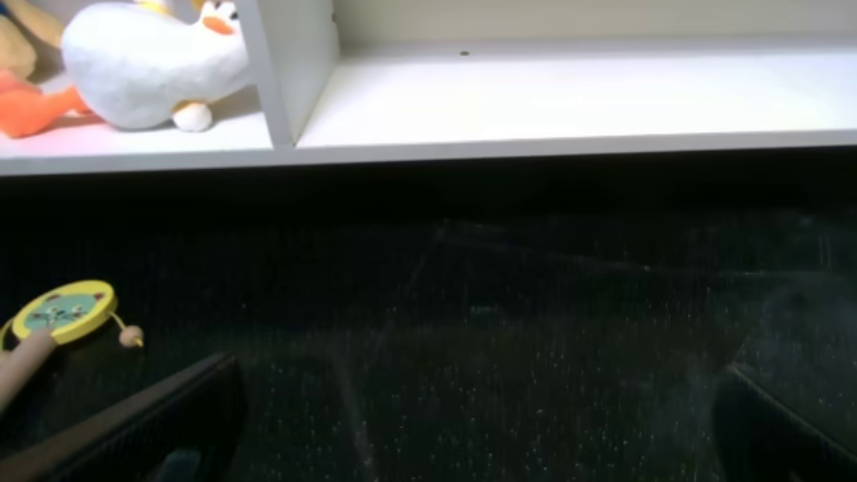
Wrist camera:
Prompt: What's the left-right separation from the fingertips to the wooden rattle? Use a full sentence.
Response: Measured sideways from the fingers, the position of the wooden rattle is 9.8 inches to the left.

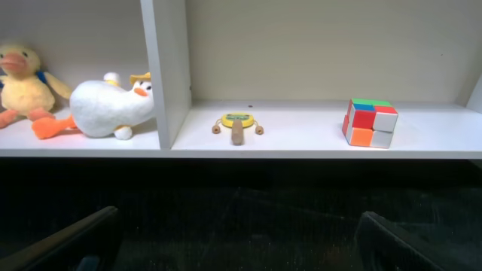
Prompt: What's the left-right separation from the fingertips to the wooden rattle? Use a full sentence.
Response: Measured sideways from the fingers, the position of the wooden rattle is 0.4 inches to the left.

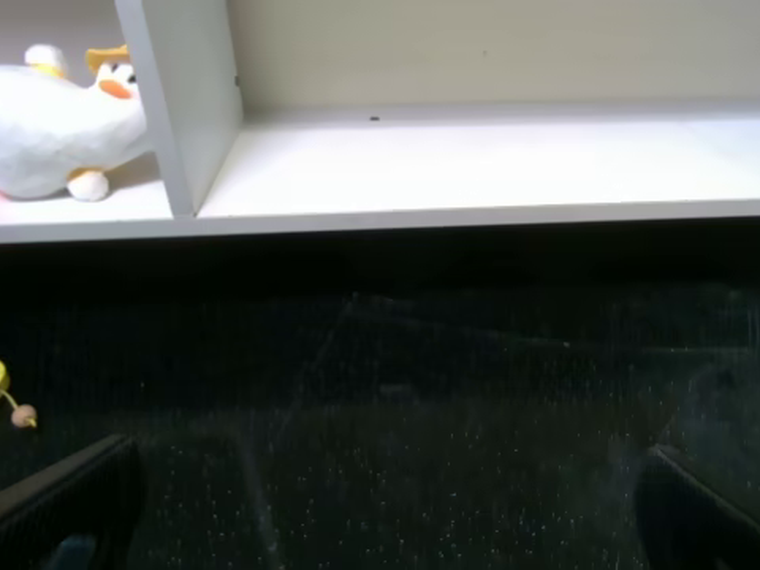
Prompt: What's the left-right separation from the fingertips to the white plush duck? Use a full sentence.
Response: Measured sideways from the fingers, the position of the white plush duck is 7.7 inches to the left.

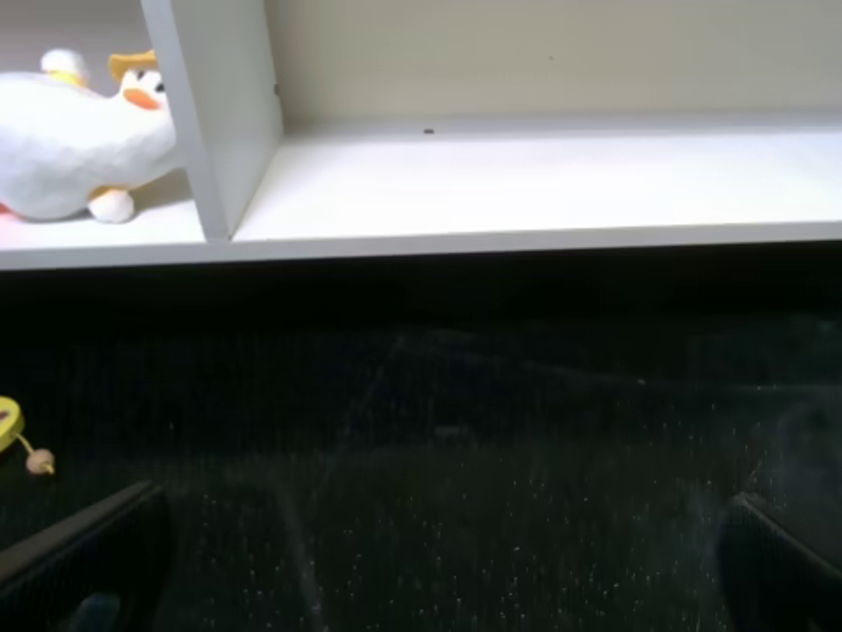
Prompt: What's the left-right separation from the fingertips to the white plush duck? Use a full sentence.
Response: Measured sideways from the fingers, the position of the white plush duck is 7.7 inches to the left.

